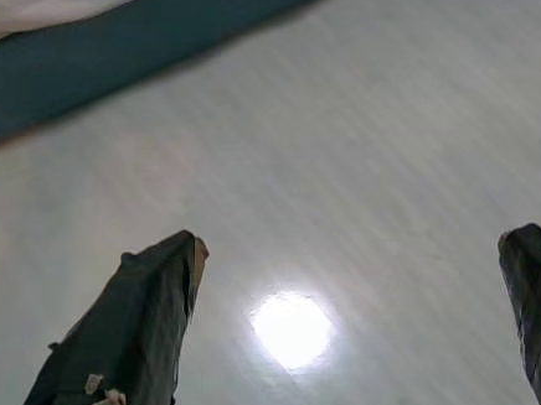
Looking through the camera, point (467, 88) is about 999 mm away.
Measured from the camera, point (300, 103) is 938 mm away.
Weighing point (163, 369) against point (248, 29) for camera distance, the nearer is point (163, 369).
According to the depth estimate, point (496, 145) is 958 mm from the camera.
